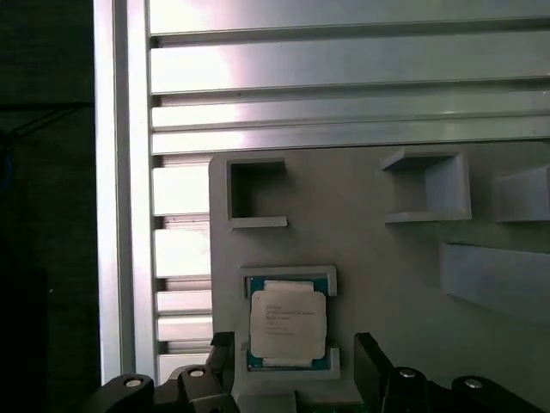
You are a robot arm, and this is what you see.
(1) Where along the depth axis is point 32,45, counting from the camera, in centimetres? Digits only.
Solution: 111.3
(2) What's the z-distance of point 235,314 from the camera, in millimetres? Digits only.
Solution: 209
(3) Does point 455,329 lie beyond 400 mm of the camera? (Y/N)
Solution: N
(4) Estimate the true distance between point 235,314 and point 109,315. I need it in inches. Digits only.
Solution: 3.3
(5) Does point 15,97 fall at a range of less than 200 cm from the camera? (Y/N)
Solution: Y
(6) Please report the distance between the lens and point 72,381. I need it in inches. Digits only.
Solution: 41.2
